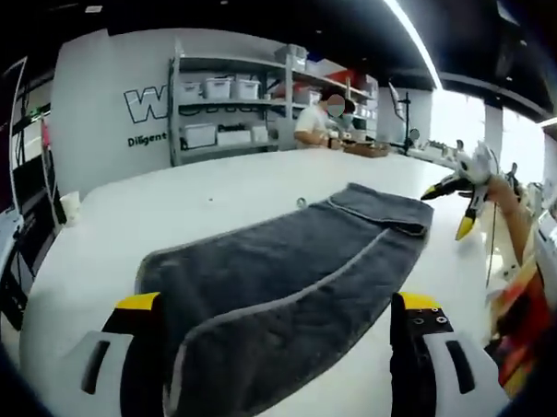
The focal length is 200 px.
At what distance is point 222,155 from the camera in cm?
254.1

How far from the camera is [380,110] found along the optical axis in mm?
4592

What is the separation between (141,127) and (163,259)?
2531 millimetres

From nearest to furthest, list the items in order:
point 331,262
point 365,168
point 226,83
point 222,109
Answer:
point 331,262 → point 365,168 → point 226,83 → point 222,109

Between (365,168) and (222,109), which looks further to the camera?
(222,109)

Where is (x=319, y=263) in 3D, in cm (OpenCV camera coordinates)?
(5.6, 7.5, 25.5)

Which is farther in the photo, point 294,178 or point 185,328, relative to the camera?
point 294,178

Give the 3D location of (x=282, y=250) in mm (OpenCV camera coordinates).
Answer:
(6, 62, 283)

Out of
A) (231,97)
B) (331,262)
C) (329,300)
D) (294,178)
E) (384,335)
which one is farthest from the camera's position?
(231,97)

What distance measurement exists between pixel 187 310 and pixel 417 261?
0.329 m

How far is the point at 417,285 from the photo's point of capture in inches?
7.95

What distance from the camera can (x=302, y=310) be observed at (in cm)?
18.1

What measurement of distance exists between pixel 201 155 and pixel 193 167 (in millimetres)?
1643

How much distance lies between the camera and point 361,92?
343.7 centimetres

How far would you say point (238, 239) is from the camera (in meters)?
0.305

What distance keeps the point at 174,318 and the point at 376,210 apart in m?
0.431

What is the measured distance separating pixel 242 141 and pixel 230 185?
2.128 m

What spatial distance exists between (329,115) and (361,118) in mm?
2687

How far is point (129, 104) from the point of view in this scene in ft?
5.417

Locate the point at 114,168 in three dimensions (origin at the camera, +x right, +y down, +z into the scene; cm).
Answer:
(-205.6, -50.7, 178.3)

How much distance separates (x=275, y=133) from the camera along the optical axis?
281.3cm

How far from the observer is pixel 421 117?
12.888 ft

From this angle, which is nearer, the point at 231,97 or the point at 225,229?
the point at 225,229
